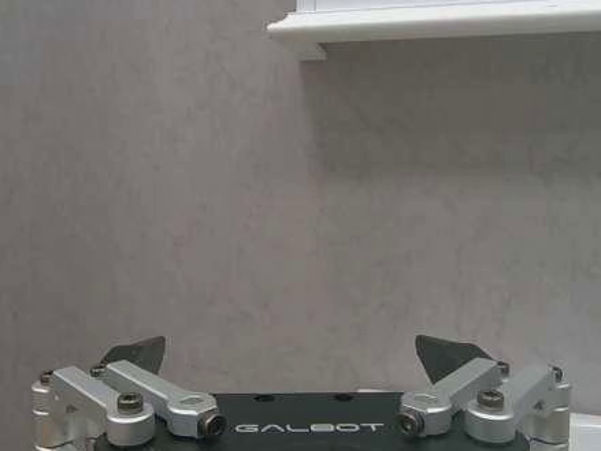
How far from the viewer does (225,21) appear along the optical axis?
1.981ft

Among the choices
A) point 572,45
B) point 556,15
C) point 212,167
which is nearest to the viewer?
point 556,15

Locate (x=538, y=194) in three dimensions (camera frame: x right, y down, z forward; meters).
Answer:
(0.239, -0.031, 0.554)

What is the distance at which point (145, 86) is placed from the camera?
0.63 metres

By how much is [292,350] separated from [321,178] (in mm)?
204

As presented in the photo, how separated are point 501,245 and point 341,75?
24.5 cm

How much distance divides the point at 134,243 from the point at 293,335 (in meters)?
0.23

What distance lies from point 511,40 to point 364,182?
0.20m

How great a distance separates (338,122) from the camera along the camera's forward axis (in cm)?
59.0

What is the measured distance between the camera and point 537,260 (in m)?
0.56

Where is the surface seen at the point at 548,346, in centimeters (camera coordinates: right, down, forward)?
(25.5, 12.5, 56.8)

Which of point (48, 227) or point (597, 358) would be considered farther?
point (48, 227)

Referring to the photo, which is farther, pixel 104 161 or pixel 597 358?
pixel 104 161

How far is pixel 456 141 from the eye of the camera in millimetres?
566

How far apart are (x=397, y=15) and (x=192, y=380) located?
1.577 ft

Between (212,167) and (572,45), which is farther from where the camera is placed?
(212,167)

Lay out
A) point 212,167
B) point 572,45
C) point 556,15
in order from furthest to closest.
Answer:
point 212,167, point 572,45, point 556,15

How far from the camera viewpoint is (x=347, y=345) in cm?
61.6

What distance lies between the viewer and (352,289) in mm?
607

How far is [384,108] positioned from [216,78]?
0.19 metres

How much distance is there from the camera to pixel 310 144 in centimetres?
59.9

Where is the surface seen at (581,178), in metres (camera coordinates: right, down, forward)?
(0.276, -0.047, 0.544)

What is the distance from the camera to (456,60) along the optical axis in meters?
0.56
